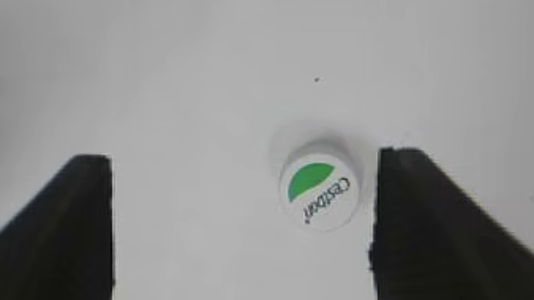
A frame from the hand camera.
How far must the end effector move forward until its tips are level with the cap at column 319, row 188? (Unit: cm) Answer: 14.1 cm
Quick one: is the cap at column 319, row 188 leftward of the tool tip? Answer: nope
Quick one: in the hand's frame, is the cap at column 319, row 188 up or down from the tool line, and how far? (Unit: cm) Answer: down 9.5 cm
